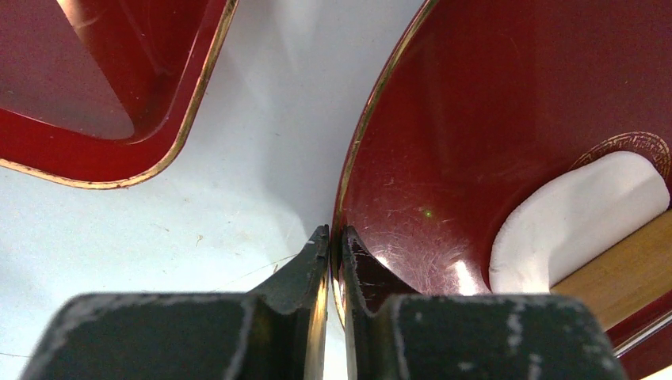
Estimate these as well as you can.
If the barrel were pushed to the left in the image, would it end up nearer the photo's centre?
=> Yes
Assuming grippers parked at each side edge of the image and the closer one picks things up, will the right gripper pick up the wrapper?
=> Yes
